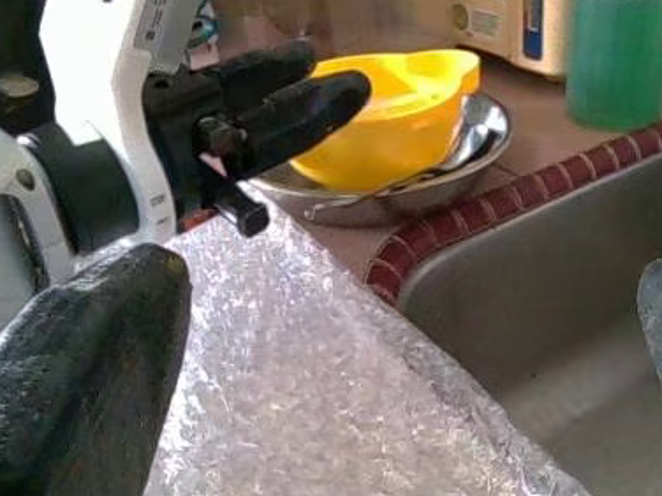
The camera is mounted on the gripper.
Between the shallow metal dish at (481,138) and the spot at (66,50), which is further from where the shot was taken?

shallow metal dish at (481,138)

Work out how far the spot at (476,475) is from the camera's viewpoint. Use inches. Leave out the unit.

8.2

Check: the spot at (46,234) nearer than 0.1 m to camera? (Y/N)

N.

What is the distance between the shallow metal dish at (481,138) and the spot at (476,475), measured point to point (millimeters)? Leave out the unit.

224

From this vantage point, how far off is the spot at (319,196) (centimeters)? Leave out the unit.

36.6

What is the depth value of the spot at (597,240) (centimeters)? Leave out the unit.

42.2

